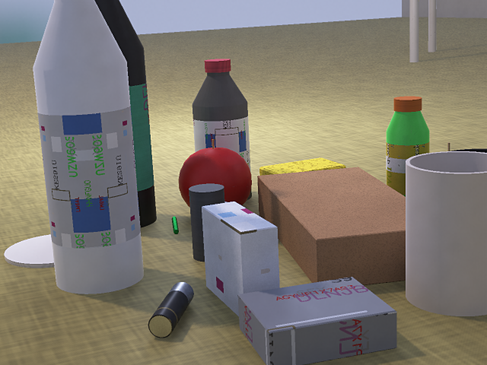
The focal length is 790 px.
In camera coordinates, the box at (x=238, y=252) has a depth of 57.9 centimeters.
From where the picture was taken, the battery at (x=170, y=310) is about 57.3 centimeters away.
For the surface at (x=485, y=210) versus the surface at (x=132, y=165), closer to the camera is the surface at (x=485, y=210).
The camera sees the surface at (x=36, y=271) at a depth of 72.0 centimeters.
In this photo, of the surface at (x=135, y=86) and the surface at (x=482, y=161), the more distant one is the surface at (x=135, y=86).
